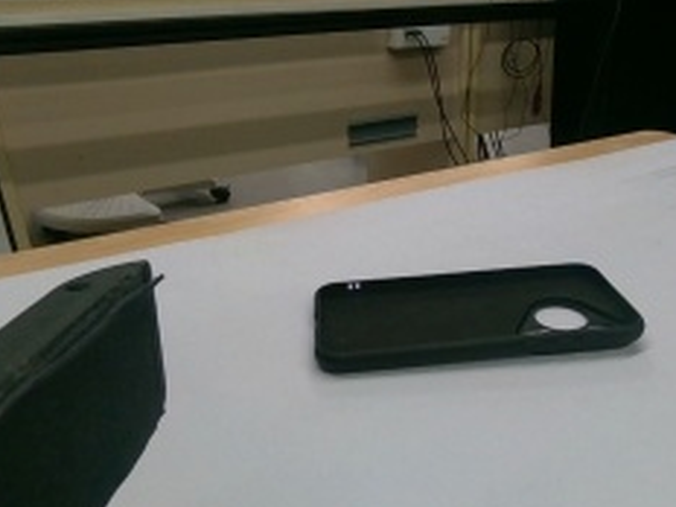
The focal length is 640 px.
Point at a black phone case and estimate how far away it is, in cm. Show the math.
Pixel: (438, 319)
Edges: (317, 329), (630, 304)
Size in pixels = sqrt((630 - 317)^2 + (329 - 304)^2) = 314 px
Actual size: about 17.0 cm
Distance = focal length * actual size / size in pixels = 640 * 17.0 / 314 = 34.6 cm
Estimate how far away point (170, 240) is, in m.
0.50
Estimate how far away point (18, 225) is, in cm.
133.6
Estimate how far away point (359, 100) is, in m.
1.64
